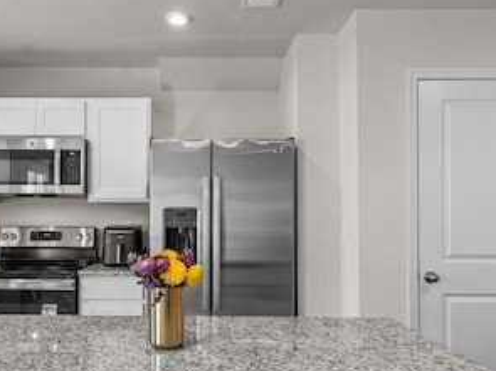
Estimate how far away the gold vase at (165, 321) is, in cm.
158.8
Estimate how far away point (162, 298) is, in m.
1.571
